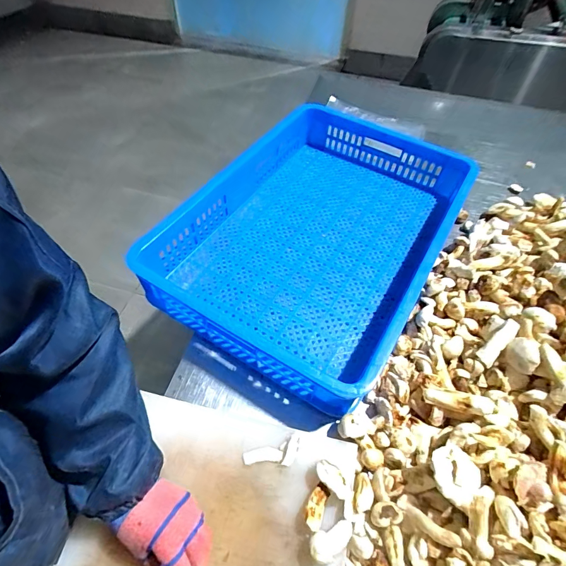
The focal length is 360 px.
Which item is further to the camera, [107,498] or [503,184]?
[503,184]

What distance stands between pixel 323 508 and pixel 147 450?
21.4cm

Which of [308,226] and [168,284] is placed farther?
[308,226]

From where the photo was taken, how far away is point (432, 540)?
0.402m

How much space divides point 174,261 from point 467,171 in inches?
23.90

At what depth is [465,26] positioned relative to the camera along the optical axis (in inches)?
49.28

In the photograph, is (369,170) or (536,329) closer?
(536,329)

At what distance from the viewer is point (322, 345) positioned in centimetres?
57.5

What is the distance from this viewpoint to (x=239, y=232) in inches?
28.57

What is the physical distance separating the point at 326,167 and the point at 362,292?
36.7cm

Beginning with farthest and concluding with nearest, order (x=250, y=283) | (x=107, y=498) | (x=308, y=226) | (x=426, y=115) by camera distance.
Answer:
(x=426, y=115)
(x=308, y=226)
(x=250, y=283)
(x=107, y=498)

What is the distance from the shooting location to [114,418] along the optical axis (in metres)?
0.365

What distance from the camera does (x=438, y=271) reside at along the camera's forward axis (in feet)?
2.159

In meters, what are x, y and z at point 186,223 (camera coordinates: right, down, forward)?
(-0.174, -0.108, 0.642)

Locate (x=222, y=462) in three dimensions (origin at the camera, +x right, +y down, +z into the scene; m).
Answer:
(-0.079, 0.231, 0.459)

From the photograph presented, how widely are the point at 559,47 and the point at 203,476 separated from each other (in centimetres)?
170.2

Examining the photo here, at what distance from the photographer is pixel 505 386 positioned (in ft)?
1.650

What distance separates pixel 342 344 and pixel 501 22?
141.4 centimetres

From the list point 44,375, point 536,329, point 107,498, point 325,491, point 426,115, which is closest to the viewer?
point 44,375

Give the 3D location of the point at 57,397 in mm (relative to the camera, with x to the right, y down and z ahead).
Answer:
(-208, 106, 328)

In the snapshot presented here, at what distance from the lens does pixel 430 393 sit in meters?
0.484

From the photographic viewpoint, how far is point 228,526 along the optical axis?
420 millimetres
